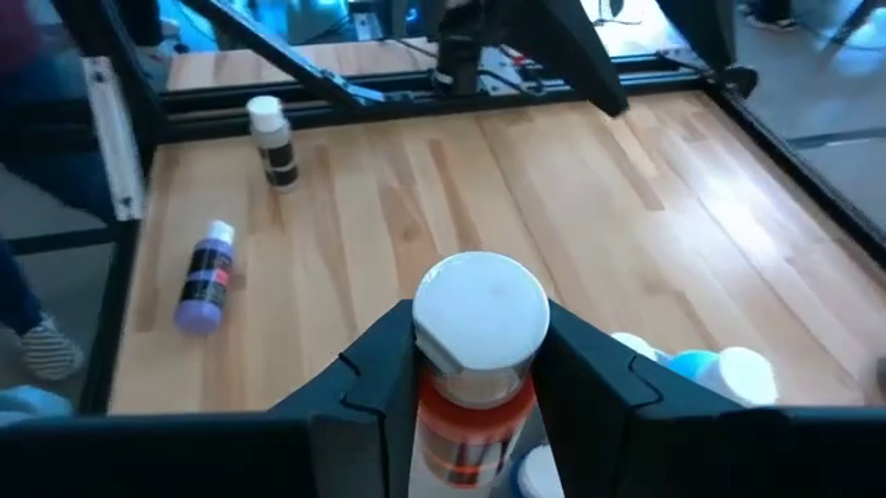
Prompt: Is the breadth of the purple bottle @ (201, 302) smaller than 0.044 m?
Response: yes

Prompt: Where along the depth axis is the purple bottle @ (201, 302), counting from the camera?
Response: 0.353 m

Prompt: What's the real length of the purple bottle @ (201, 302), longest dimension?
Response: 0.101 m

